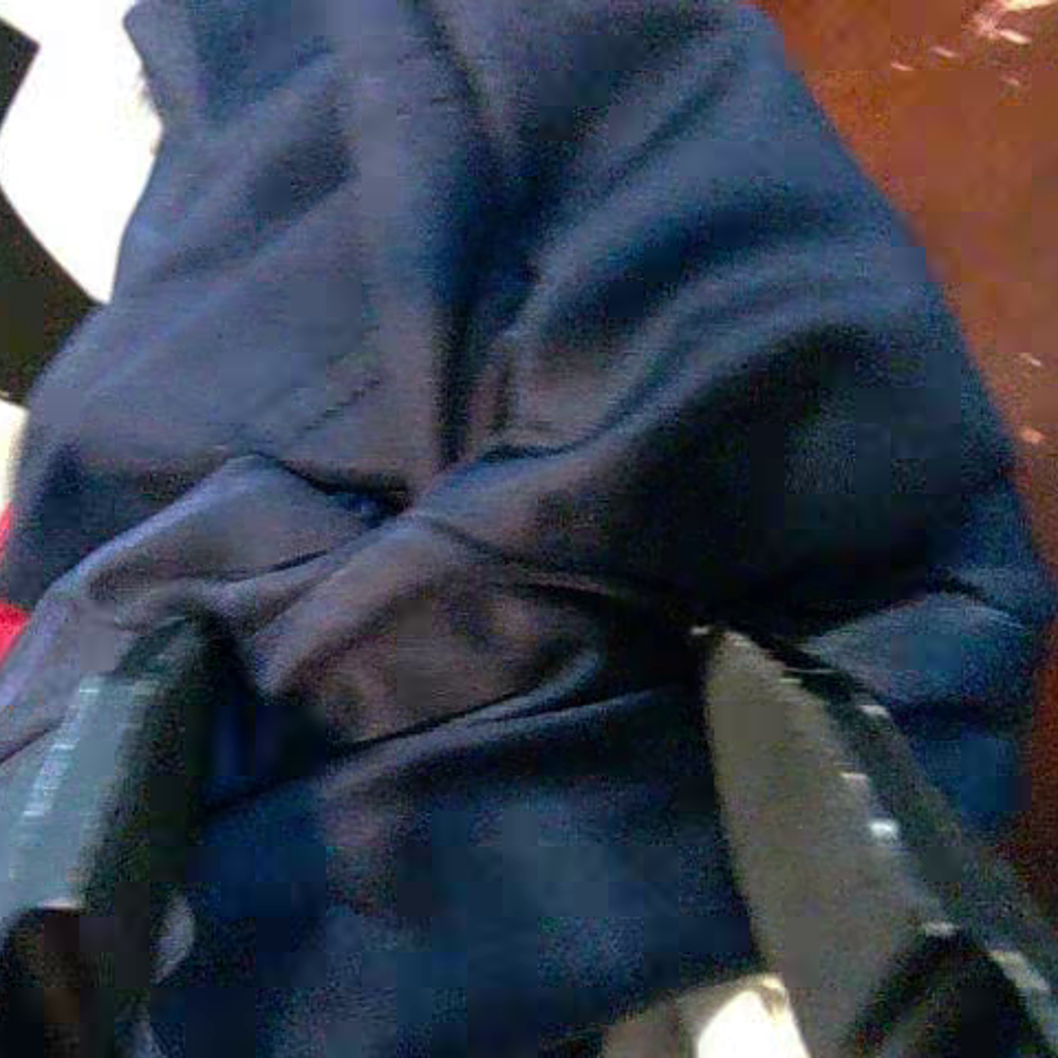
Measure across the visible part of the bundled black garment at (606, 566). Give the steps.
Actual span ≈ 14.4 cm
Edge pixels: (26, 429), (1030, 667)
Span in the image = √((1030 − 26)² + (667 − 429)²) = 1032 px
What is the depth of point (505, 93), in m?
0.108
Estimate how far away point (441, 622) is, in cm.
10.1
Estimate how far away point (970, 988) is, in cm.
6.4
